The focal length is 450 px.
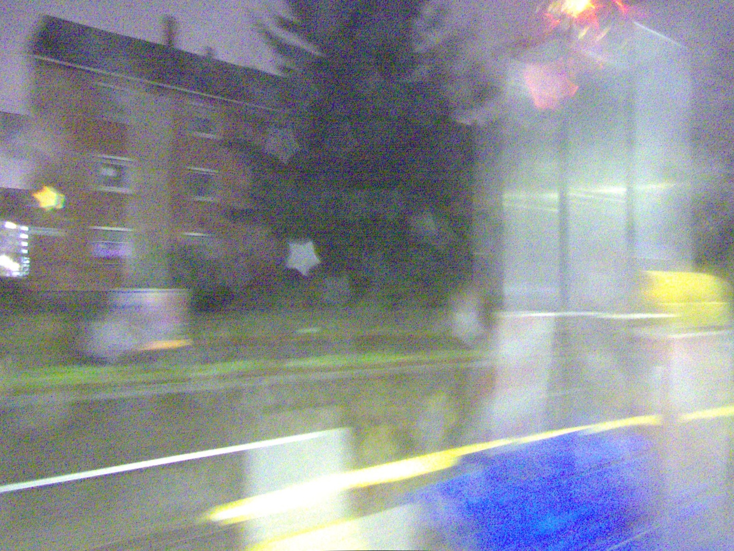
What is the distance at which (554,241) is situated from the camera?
312 centimetres

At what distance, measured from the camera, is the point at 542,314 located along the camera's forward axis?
3161 mm

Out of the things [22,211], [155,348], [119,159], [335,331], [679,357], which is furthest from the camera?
[119,159]

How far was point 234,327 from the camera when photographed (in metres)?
10.8

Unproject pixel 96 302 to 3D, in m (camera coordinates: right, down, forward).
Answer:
(-10.77, 1.03, 18.44)

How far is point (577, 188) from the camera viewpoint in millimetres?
2947

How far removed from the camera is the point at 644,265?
2612 millimetres

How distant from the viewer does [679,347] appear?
7.00 ft

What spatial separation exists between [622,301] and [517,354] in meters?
0.93

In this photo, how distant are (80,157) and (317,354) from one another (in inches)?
606

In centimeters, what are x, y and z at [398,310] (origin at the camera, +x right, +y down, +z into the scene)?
(88, 91, 1230)

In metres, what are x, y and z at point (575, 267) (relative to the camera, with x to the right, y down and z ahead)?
(1.41, -0.05, 2.98)

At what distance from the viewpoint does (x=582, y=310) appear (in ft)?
9.35

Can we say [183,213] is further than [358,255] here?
Yes

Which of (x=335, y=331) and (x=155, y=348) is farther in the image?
(x=335, y=331)

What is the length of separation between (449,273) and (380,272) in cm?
231

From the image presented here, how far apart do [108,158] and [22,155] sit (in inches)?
179

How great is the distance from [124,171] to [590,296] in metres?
20.2

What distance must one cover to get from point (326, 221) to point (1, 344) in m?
7.90

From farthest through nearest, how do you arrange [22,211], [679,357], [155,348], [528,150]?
1. [22,211]
2. [155,348]
3. [528,150]
4. [679,357]

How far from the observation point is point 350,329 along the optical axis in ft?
36.9

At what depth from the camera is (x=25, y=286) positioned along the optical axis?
1461 centimetres

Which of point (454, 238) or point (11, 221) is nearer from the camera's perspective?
point (454, 238)
